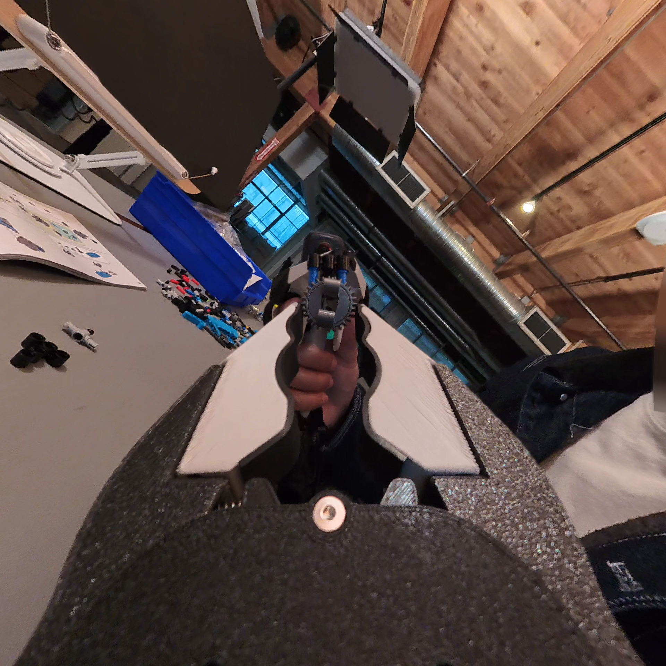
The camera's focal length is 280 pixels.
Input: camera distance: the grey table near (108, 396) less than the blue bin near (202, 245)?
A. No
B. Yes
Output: B
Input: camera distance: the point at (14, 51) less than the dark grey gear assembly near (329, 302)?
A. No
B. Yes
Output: A
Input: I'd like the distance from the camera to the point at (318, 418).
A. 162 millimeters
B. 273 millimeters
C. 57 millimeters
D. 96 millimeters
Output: B
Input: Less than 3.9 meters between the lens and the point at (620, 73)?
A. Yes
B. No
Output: A
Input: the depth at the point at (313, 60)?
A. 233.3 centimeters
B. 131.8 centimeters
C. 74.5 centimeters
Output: C
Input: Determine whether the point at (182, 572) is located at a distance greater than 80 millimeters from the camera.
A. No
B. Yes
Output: A
